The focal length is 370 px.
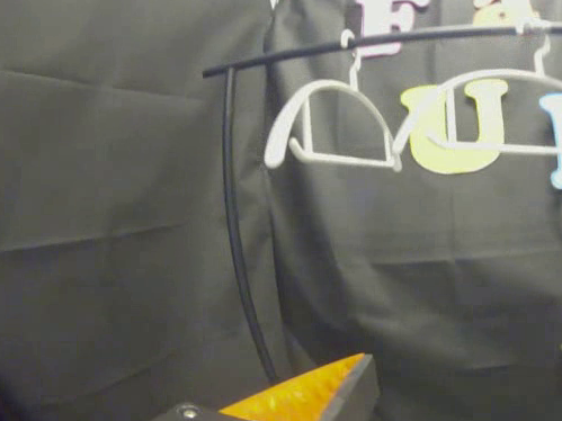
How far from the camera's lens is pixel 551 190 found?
0.72m

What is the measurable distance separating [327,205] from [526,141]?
61.8cm

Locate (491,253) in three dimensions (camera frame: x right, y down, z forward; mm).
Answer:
(518, 137, 788)

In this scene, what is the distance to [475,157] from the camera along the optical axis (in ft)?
2.84

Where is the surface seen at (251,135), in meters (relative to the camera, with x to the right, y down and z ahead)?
(-0.108, -0.270, 1.186)

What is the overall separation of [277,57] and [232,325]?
826 mm

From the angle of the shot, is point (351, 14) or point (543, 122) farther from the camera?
point (351, 14)

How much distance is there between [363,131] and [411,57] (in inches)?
12.80

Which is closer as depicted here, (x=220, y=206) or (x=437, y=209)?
(x=437, y=209)

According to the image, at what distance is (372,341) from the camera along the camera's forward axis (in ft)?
3.11

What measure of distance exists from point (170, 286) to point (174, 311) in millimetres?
75

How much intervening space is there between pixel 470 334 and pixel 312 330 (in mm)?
473

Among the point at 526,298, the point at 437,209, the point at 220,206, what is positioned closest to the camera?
the point at 526,298

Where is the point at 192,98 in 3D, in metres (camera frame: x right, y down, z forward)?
(-0.292, -0.347, 1.014)

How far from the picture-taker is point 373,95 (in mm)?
1069

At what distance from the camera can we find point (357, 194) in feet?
3.31

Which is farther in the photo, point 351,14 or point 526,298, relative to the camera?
point 351,14

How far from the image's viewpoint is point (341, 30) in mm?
1139

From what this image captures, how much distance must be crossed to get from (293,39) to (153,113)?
0.65 metres

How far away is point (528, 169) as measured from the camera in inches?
30.12

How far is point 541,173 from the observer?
2.438 feet

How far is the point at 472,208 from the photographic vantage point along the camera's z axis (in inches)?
32.76

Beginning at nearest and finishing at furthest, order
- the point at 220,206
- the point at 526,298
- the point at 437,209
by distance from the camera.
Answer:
the point at 526,298, the point at 437,209, the point at 220,206
